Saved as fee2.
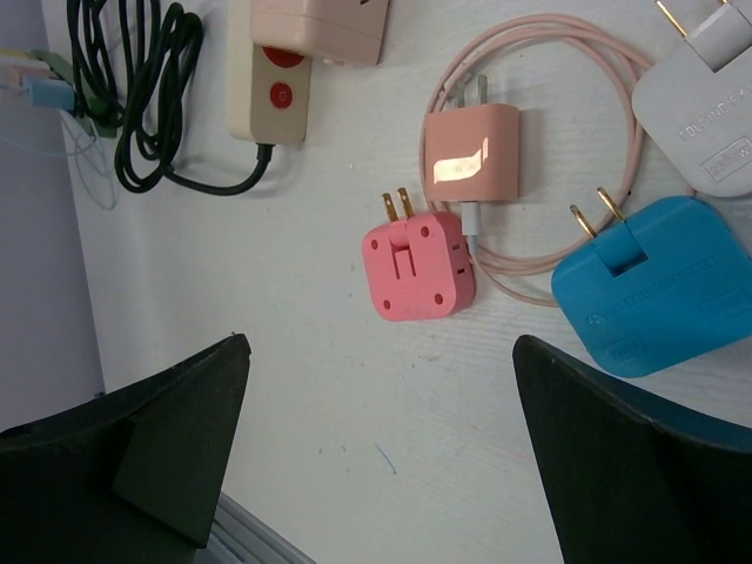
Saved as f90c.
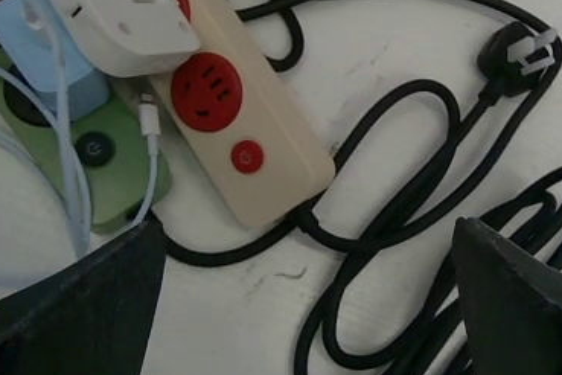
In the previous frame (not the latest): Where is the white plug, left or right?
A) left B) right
B) right
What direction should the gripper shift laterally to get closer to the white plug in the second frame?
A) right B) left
B) left
